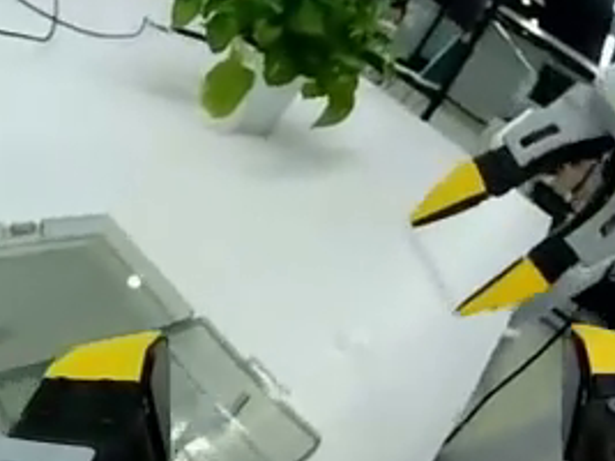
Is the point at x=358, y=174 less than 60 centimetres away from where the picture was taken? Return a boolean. False
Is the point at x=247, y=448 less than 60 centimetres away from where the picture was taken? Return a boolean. True
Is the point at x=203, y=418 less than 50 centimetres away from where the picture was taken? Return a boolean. True
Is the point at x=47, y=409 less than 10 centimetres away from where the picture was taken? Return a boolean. True
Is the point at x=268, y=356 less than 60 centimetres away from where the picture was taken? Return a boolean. True
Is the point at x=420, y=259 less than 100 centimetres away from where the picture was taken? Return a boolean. True
